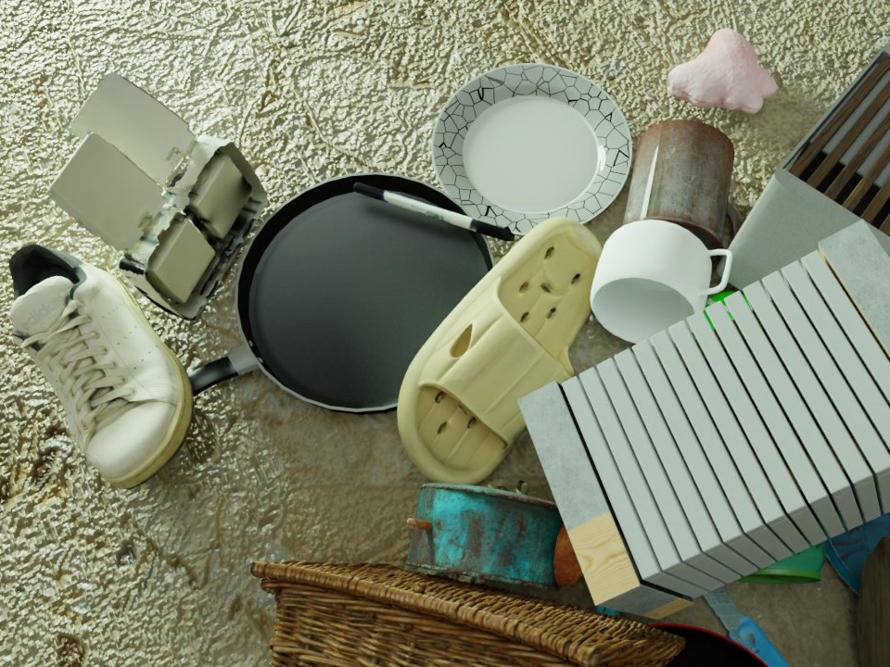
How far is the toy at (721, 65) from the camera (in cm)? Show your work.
Edges: (676, 98), (746, 38)
Physical size parallel to the image plane ≈ 8.9 cm
Size in the image = sqrt((746 - 676)^2 + (98 - 38)^2) = 92 px
Focal length ≈ 850 px
Depth = focal length * physical size / size in the image = 850 * 8.9 / 92 = 82.2 cm
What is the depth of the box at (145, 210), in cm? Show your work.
Edges: (71, 120), (249, 231)
Physical size parallel to the image plane ≈ 17.3 cm
Size in the image = sqrt((249 - 71)^2 + (231 - 120)^2) = 210 px
Depth = focal length * physical size / size in the image = 850 * 17.3 / 210 = 70.0 cm
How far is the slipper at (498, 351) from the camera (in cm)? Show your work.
Edges: (595, 237), (413, 464)
Physical size parallel to the image plane ≈ 23.7 cm
Size in the image = sqrt((595 - 413)^2 + (464 - 237)^2) = 291 px
Depth = focal length * physical size / size in the image = 850 * 23.7 / 291 = 69.2 cm
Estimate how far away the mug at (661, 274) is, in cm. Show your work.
Edges: (592, 283), (727, 283)
Physical size parallel to the image plane ≈ 11.2 cm
Size in the image = 727 - 592 = 135 px
Depth = focal length * physical size / size in the image = 850 * 11.2 / 135 = 70.5 cm
